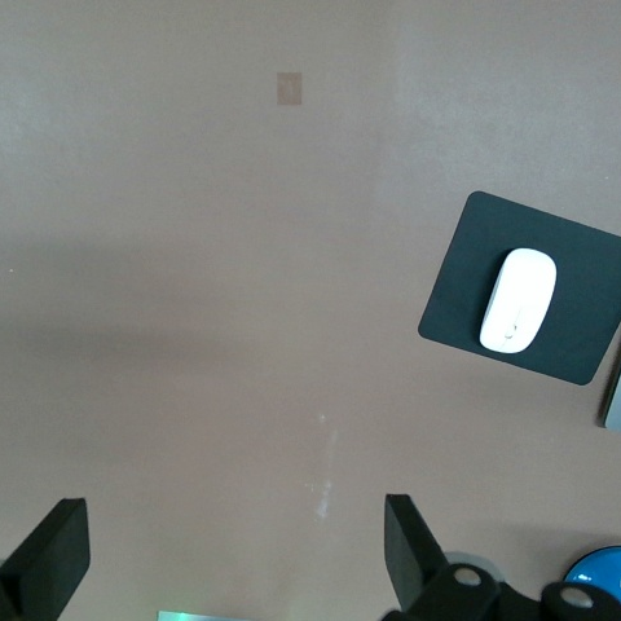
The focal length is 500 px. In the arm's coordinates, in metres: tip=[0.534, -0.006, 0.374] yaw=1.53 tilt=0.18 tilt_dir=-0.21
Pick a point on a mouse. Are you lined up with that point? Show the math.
Mouse: at (523, 287)
Spot straight below the gripper: (271, 279)
Offset right in the image ≈ 0.253 m
Offset up in the image ≈ -0.006 m
Image right, in the arm's axes = (cos(yaw), sin(yaw)) = (cos(1.53), sin(1.53)) = (0.041, 0.999)
Image up, in the arm's axes = (-sin(yaw), cos(yaw)) = (-0.999, 0.041)
Move = offset right · image right + offset up · image up = 0.253 · (0.041, 0.999) + (-0.006) · (-0.999, 0.041) = (0.016, 0.253) m
Goal = tip + move = (0.534, -0.006) + (0.016, 0.253) = (0.550, 0.247) m
Length of the move = √(0.016² + 0.253²) = 0.254 m
Lined up (within 0.02 m)? 0.254 ≥ 0.02, so no
